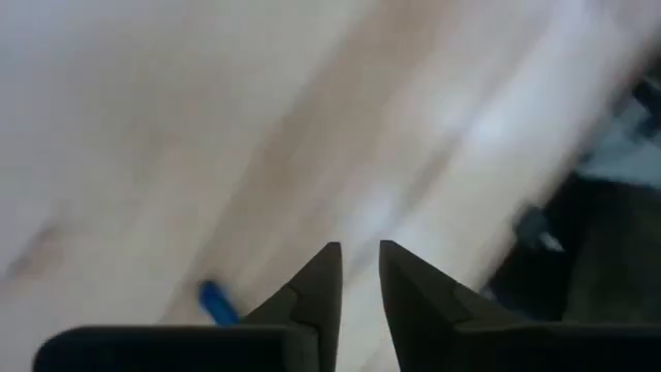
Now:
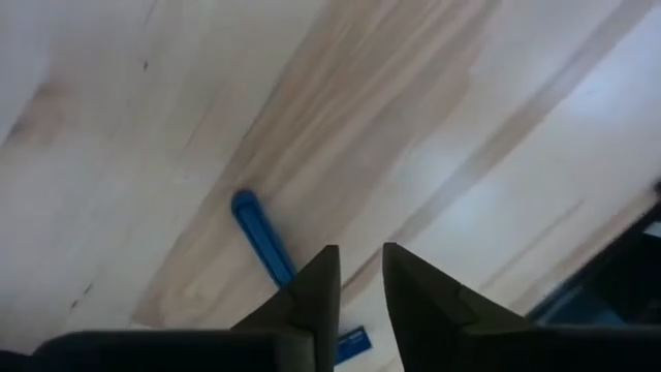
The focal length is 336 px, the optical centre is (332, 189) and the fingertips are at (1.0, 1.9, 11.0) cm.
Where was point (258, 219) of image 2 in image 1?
[222, 303]
